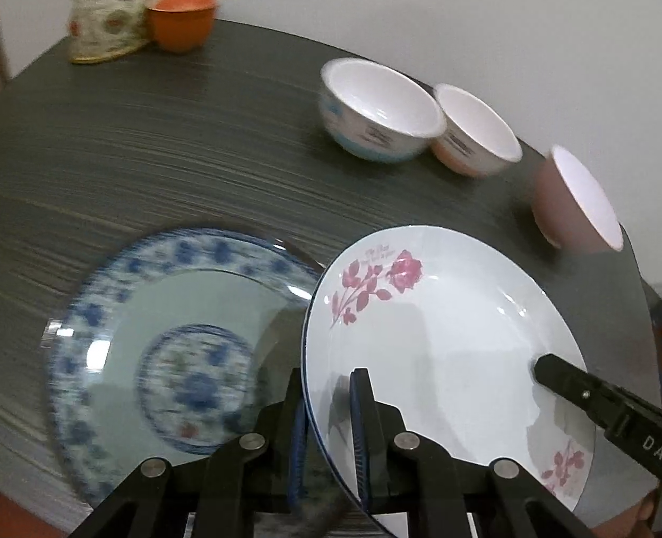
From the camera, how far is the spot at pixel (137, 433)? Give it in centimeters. 13.5cm.
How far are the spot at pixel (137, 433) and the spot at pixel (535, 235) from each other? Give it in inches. 16.7in.
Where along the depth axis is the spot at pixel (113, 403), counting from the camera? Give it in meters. 0.137m.
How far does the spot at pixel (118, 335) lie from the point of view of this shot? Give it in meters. 0.152m.
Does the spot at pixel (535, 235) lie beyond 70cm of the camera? No.
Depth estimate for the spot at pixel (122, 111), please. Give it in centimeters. 23.6cm.
